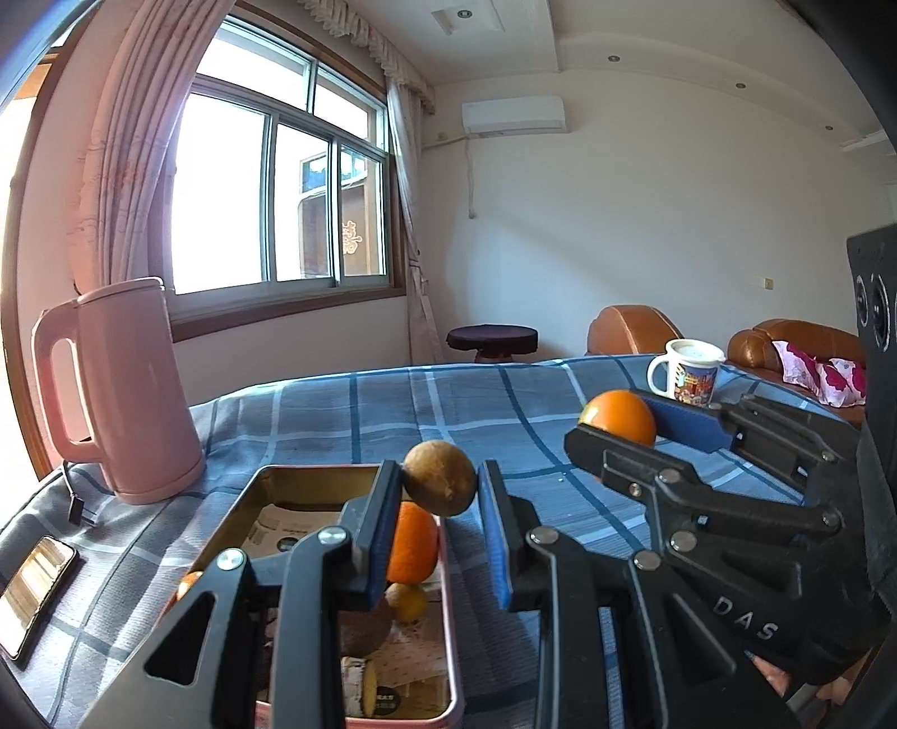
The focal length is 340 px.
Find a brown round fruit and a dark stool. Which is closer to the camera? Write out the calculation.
Brown round fruit: pixel (440, 476), depth ≈ 11.2 cm
Dark stool: pixel (496, 342), depth ≈ 209.1 cm
Depths: 11.2 < 209.1
Closer: brown round fruit
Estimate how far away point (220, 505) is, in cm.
26.0
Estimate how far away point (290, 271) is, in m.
1.507
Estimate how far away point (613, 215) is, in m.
2.045
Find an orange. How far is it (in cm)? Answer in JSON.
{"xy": [621, 414], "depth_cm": 12.2}
